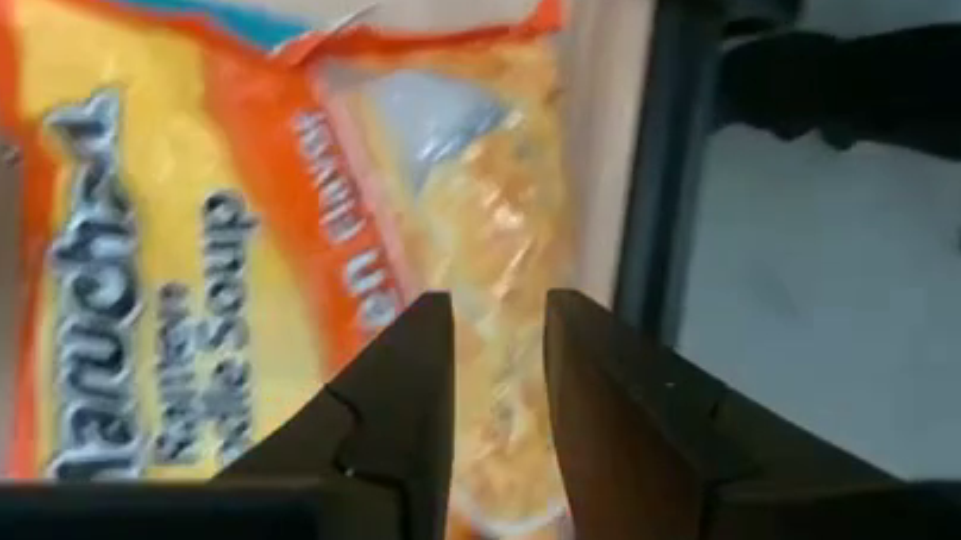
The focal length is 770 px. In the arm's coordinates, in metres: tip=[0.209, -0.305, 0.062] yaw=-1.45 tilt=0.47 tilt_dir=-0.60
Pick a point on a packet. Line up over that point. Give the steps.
Packet: at (272, 186)
Going straight down, the gripper lands at: (420, 288)
Gap right in the picture ≈ -0.029 m
Gap up in the picture ≈ 0.020 m
Picture right, in the arm's axes = (cos(yaw), sin(yaw)) = (cos(-1.45), sin(-1.45)) = (0.121, -0.993)
Picture up, in the arm's axes = (-sin(yaw), cos(yaw)) = (0.993, 0.121)
Move = gap right × picture right + gap up × picture up = -0.029 × (0.121, -0.993) + 0.020 × (0.993, 0.121) = (0.016, 0.031) m
New position = tip + move = (0.209, -0.305) + (0.016, 0.031) = (0.225, -0.274) m
Distance to move = √(0.016² + 0.031²) = 0.035 m
Lined up to begin with (within 0.02 m)? 0.035 ≥ 0.02, so no
